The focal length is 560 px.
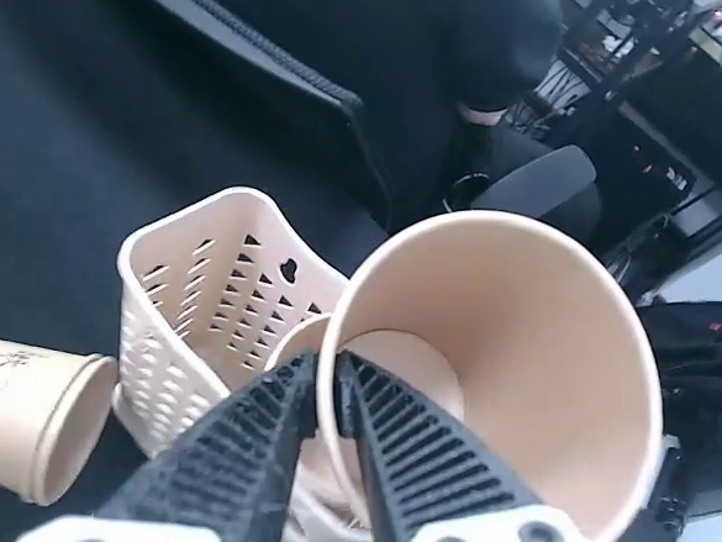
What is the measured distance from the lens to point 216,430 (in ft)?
0.322

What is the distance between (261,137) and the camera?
0.460 metres

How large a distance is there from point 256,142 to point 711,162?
4.314ft

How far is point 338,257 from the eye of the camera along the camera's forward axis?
17.19 inches

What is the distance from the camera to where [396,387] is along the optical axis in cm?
11.5

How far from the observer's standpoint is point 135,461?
322 mm

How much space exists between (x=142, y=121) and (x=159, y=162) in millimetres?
38

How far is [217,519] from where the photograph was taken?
0.082 meters

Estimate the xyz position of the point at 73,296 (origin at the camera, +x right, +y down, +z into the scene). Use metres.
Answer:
(-0.176, 0.016, 0.346)

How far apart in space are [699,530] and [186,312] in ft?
3.653

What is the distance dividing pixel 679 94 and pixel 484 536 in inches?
59.56

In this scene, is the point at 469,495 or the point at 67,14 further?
the point at 67,14

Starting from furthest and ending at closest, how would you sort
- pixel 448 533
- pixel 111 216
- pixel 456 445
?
pixel 111 216
pixel 456 445
pixel 448 533

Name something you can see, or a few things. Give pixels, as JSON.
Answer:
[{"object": "held paper cup", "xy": [506, 359]}]

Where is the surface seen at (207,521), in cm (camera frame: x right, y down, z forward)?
(-2.2, 3.6, 8.1)

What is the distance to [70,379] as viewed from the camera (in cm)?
26.6

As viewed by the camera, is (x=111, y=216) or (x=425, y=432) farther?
(x=111, y=216)

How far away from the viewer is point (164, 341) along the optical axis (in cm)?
22.3
